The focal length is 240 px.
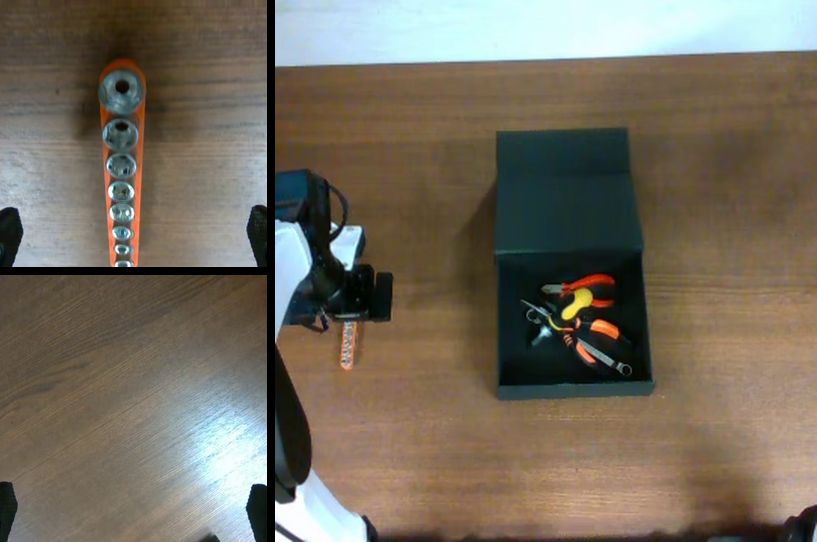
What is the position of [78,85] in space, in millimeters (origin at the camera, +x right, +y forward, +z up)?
(-24, 105, 21)

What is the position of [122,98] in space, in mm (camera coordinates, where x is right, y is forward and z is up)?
(-4, 84, 12)

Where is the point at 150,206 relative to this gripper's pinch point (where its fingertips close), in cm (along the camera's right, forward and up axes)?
(0.9, 3.8, -0.7)

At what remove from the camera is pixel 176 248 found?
14.8 cm

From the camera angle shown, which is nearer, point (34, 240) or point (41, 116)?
point (41, 116)

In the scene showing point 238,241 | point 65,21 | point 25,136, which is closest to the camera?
point 65,21

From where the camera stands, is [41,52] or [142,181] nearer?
[41,52]

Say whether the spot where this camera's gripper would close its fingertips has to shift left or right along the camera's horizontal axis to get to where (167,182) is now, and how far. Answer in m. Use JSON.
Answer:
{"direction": "right", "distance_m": 0.018}

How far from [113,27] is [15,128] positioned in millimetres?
65

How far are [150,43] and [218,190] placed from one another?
8.2cm

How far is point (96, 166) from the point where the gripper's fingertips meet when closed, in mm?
38

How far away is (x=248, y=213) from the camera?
134mm

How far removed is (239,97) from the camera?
10.5 cm

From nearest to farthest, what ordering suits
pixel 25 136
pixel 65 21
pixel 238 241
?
pixel 65 21, pixel 25 136, pixel 238 241

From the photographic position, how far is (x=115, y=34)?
95 millimetres

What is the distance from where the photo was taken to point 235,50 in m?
0.096

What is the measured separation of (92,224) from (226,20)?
0.407 feet

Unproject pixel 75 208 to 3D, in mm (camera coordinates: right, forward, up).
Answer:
(-33, 136, -42)

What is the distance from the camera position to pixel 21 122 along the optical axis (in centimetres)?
11.3

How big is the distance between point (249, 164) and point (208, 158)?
0.021 metres

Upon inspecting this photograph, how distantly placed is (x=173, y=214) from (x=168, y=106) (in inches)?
2.55

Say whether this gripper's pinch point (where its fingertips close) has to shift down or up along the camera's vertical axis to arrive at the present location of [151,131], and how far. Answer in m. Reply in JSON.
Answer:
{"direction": "up", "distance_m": 0.035}

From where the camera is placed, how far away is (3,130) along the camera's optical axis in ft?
0.379

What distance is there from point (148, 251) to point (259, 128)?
3.89 inches

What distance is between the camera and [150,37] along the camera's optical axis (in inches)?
3.74

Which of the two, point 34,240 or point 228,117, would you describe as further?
point 34,240

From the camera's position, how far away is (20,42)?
3.83 inches
